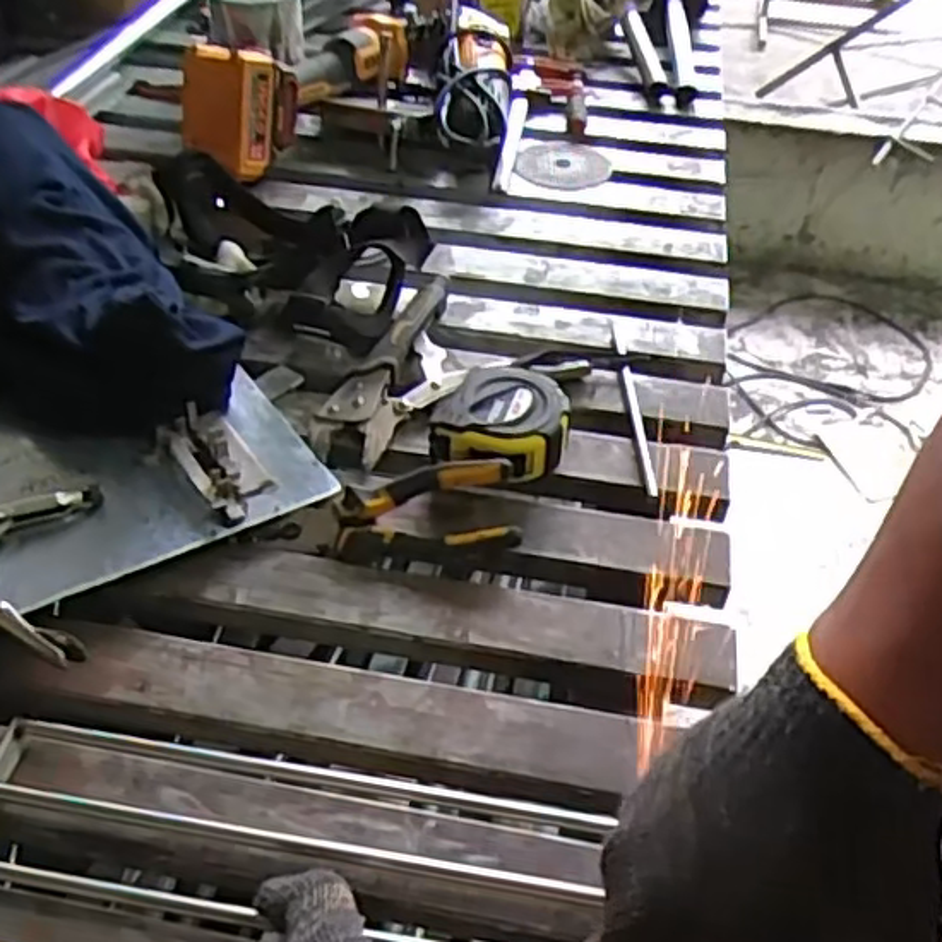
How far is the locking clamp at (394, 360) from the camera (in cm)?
71.9
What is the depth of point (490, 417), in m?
0.642
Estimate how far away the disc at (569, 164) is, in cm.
99.2
